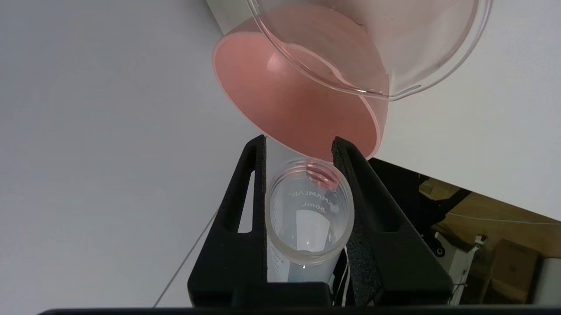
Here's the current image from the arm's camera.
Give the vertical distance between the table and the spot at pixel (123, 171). 189 mm
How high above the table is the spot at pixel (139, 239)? 243 mm
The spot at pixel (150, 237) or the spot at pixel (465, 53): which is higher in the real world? The spot at pixel (150, 237)
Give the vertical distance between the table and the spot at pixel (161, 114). 123 mm
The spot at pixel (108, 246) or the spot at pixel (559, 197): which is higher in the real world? The spot at pixel (108, 246)
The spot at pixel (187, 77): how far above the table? 74 mm
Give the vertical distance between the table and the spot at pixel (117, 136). 166 mm
